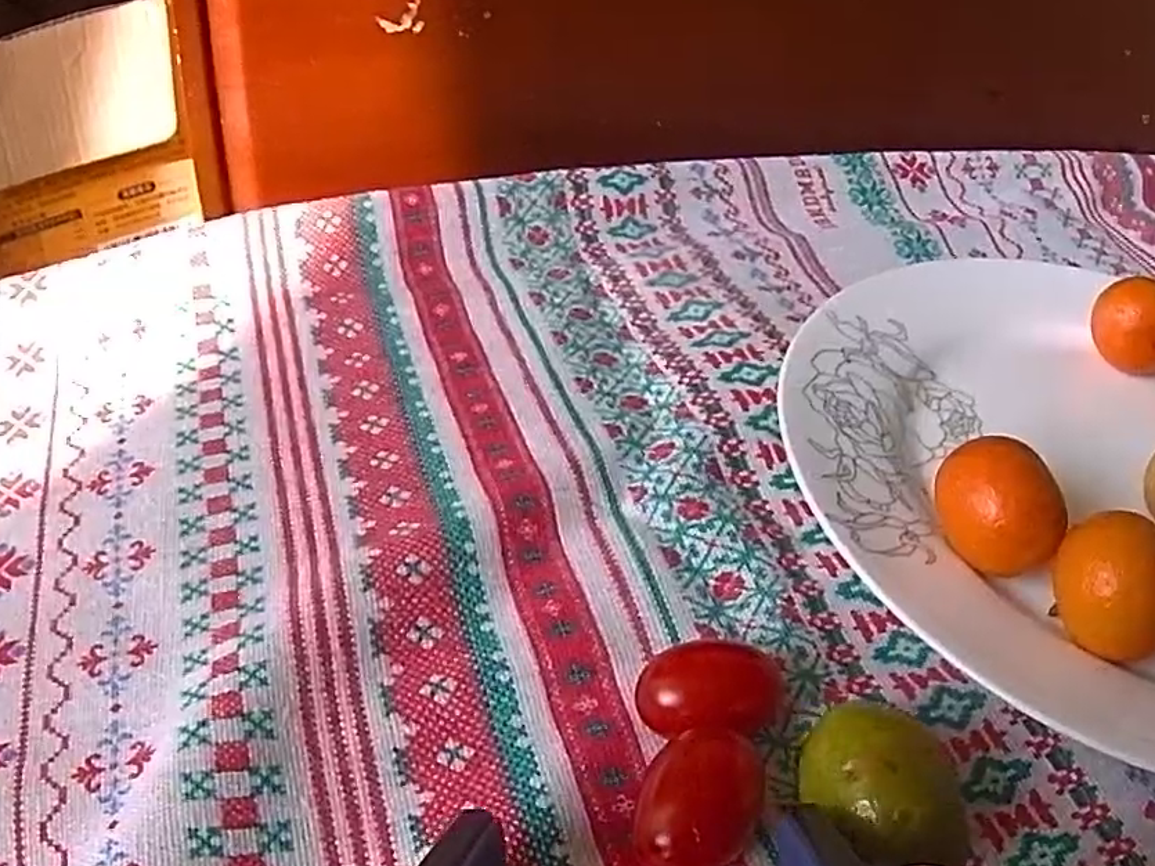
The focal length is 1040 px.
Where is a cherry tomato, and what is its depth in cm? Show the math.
Location: (696, 816)
Endpoints: (643, 780), (752, 831)
Apparent size = sqrt((752 - 643)**2 + (831 - 780)**2) = 120 px
True size ~ 2.0 cm
Depth = focal length * true size / apparent size = 1040 * 2.0 / 120 = 17.3 cm
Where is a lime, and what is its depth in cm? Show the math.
Location: (872, 767)
Endpoints: (816, 723), (966, 856)
Apparent size = sqrt((966 - 816)**2 + (856 - 723)**2) = 200 px
True size ~ 3.4 cm
Depth = focal length * true size / apparent size = 1040 * 3.4 / 200 = 17.7 cm
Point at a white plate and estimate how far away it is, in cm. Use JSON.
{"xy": [919, 361], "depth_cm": 27.4}
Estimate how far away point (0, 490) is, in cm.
22.7
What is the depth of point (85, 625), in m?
0.200
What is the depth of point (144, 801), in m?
0.166
